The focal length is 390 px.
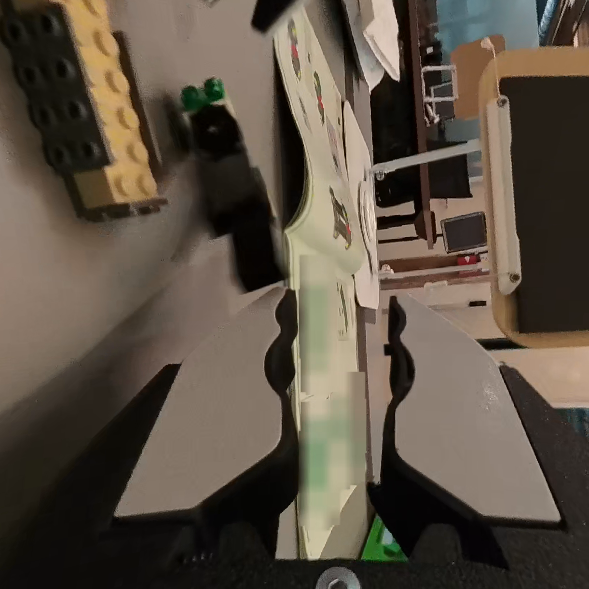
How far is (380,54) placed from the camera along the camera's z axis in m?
0.46

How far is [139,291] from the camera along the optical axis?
0.12 metres

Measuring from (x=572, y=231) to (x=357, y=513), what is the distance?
14.69 inches

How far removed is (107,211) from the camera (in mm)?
106

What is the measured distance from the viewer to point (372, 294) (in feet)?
1.66

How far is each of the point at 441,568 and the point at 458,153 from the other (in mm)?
505

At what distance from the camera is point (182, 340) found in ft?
0.46

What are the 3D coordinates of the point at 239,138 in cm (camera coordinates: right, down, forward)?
(-1.7, -5.3, 14.2)

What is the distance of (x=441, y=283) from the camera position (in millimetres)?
2473

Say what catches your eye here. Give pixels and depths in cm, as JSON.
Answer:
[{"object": "tan plate", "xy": [89, 86], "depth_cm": 9.7}, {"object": "black assembly", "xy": [229, 181], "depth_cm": 14.9}]

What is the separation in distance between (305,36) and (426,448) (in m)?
0.33

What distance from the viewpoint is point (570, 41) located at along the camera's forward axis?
13.619 feet

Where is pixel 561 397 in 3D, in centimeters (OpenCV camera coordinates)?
(243.5, 93.7, 318.0)

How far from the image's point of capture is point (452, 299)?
3.56m
